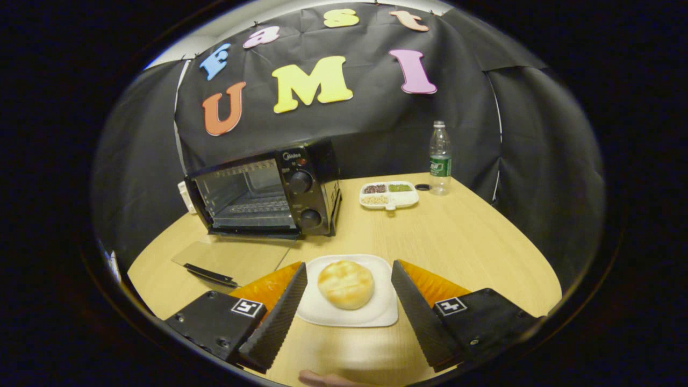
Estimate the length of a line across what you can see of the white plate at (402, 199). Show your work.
True size: about 15.5 cm
Edges: (359, 198), (417, 193)
Size in the image = sqrt((417 - 359)^2 + (198 - 193)^2) = 58 px
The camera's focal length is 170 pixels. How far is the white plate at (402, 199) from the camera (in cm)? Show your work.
Depth = focal length * true size / size in the image = 170 * 15.5 / 58 = 45.4 cm
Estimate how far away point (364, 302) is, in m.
0.170
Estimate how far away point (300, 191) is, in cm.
27.3
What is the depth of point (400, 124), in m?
0.622
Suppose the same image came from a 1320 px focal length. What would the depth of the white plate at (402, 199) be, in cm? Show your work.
Depth = focal length * true size / size in the image = 1320 * 15.5 / 58 = 352.8 cm
